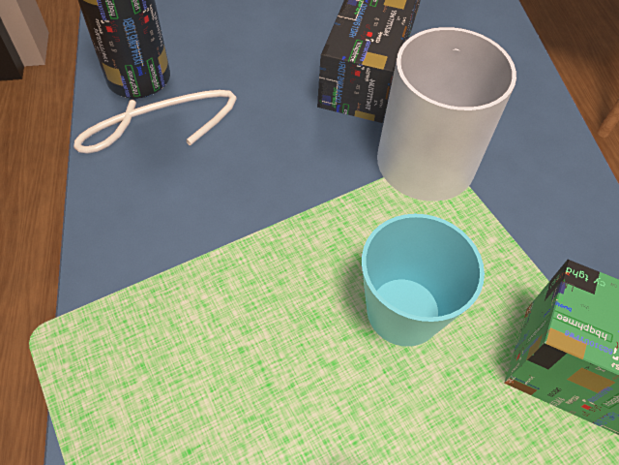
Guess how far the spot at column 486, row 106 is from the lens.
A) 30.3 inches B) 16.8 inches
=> B
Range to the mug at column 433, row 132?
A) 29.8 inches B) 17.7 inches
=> B
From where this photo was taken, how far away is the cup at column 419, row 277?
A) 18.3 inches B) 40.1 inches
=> A
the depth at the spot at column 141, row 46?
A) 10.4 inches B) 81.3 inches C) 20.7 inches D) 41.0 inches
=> C
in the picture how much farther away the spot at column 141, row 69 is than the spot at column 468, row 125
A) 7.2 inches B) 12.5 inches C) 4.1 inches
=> C
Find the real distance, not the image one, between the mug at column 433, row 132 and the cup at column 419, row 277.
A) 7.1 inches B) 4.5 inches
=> B
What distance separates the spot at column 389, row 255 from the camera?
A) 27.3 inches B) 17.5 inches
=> B
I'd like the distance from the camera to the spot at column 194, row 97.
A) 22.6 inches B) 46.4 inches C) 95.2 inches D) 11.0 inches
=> A
